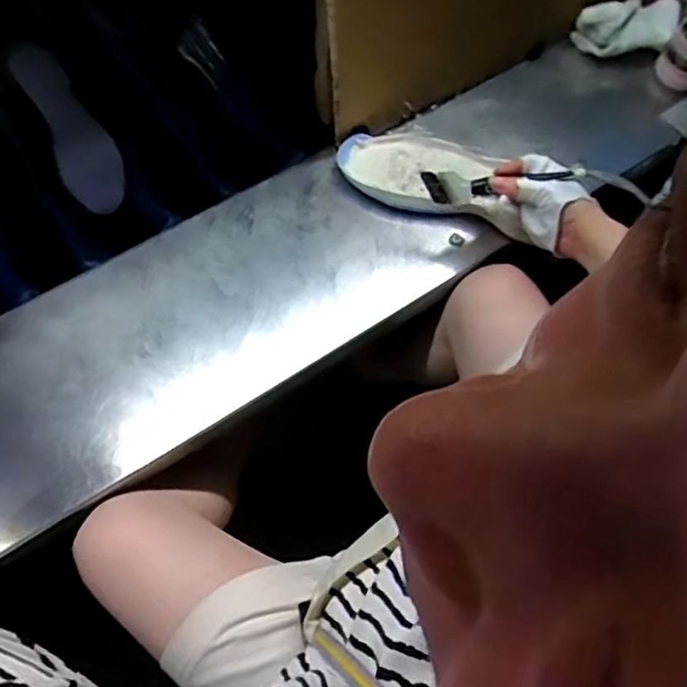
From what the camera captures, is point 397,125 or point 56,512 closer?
point 56,512

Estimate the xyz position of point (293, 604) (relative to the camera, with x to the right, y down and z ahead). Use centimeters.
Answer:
(-4.5, 23.5, 56.5)

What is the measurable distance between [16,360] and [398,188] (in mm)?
483

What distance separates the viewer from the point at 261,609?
0.561 m

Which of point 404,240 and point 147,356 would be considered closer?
point 147,356

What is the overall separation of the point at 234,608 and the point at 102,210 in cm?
53.1

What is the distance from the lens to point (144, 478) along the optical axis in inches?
24.74

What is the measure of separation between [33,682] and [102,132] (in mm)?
753

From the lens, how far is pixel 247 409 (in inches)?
26.62

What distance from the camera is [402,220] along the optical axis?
0.760 m

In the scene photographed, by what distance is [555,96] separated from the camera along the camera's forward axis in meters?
0.885

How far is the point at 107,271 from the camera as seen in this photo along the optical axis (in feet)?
2.367

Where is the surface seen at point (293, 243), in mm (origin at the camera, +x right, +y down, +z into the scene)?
(-58, -116, 721)

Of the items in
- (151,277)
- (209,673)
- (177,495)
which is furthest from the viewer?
(151,277)

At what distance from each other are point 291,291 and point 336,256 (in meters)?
0.072

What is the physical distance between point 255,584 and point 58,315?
369 mm

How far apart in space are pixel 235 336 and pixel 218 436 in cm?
11.4

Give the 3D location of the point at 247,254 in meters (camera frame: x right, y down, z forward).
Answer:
(-0.111, -0.103, 0.714)

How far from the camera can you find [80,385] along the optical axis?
0.640 m

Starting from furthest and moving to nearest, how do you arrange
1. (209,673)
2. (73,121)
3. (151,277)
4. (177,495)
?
1. (73,121)
2. (151,277)
3. (177,495)
4. (209,673)

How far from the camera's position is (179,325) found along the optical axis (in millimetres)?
697

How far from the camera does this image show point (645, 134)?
0.825 m

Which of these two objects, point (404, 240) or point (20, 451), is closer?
point (20, 451)
